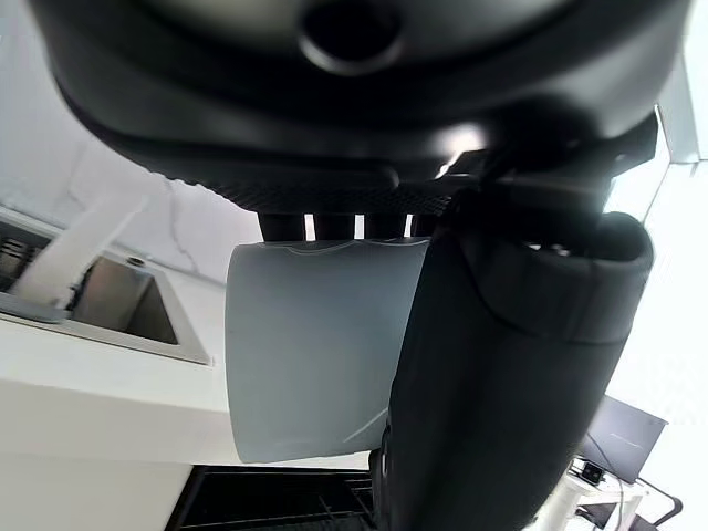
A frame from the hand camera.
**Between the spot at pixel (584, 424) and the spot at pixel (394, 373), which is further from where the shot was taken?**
The spot at pixel (394, 373).

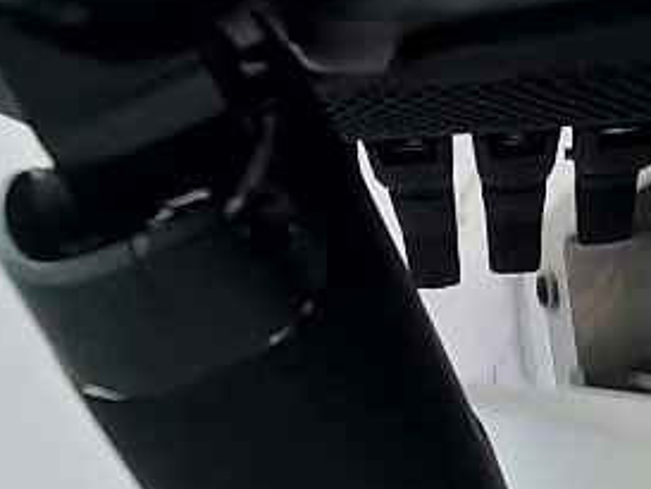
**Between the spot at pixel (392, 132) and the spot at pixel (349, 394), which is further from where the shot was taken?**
The spot at pixel (392, 132).

